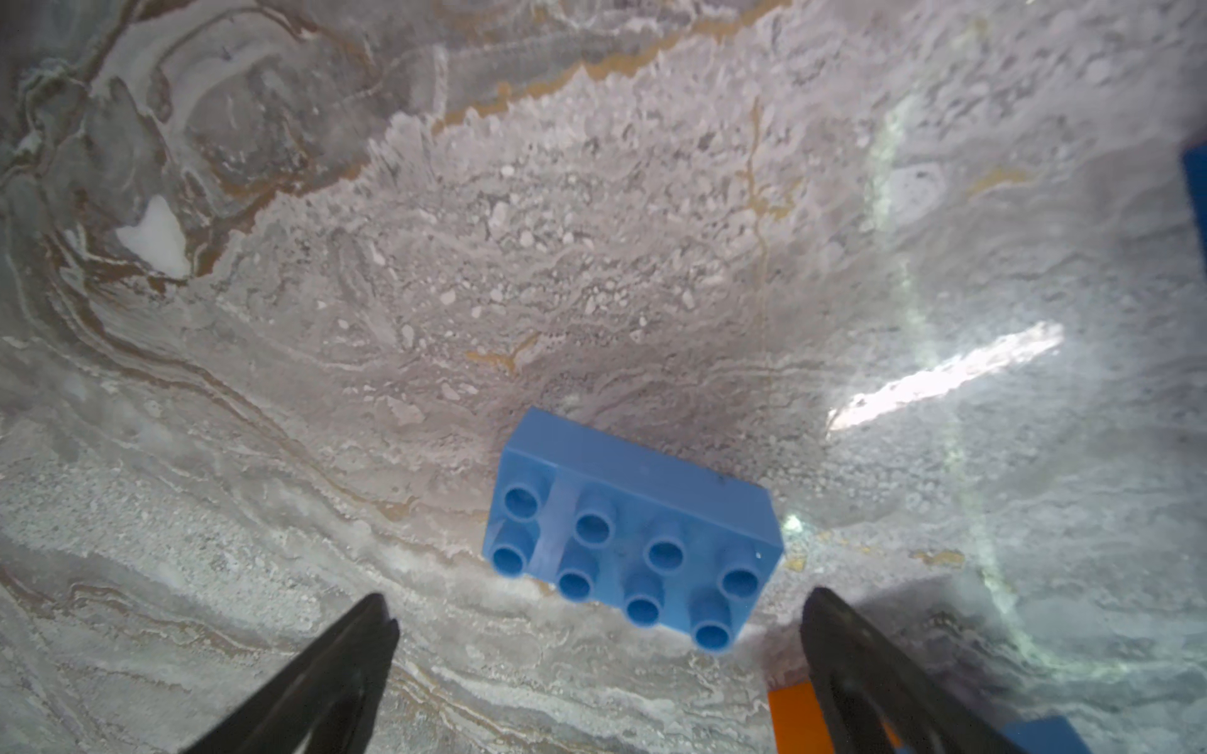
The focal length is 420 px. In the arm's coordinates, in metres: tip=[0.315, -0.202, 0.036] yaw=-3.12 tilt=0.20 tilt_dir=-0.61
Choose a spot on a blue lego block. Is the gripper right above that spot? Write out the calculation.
Blue lego block: at (651, 535)
Where the gripper would land: (603, 590)
Offset right in the image ≈ 0.010 m
Offset up in the image ≈ 0.019 m
Image right, in the arm's axes = (cos(yaw), sin(yaw)) = (cos(-3.12), sin(-3.12)) = (-1.000, -0.022)
Image up, in the arm's axes = (-sin(yaw), cos(yaw)) = (0.022, -1.000)
Move = offset right × image right + offset up × image up = 0.010 × (-1.000, -0.022) + 0.019 × (0.022, -1.000) = (-0.010, -0.019) m
New position = tip + move = (0.315, -0.202) + (-0.010, -0.019) = (0.305, -0.221) m
Distance to move = √((-0.010)² + (-0.019)²) = 0.021 m
Lined up (within 0.02 m)? 0.021 ≥ 0.02, so no
